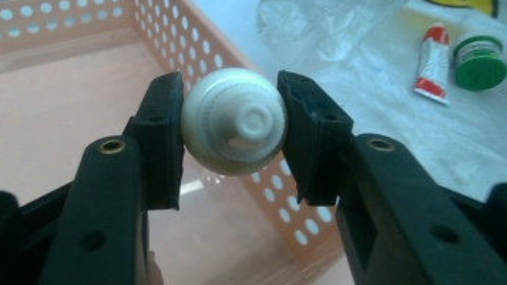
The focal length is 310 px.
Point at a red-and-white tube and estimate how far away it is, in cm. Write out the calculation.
Pixel: (435, 61)
Opposite edges: (420, 62), (448, 63)
Size in pixels = sqrt((448 - 420)**2 + (63 - 62)**2) = 28 px
Actual size ~ 2.9 cm
Distance = focal length * actual size / size in pixels = 310 * 2.9 / 28 = 32.1 cm
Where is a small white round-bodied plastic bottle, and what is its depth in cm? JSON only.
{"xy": [232, 124], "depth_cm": 9.0}
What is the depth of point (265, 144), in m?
0.093
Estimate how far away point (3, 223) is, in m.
0.055
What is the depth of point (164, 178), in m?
0.084
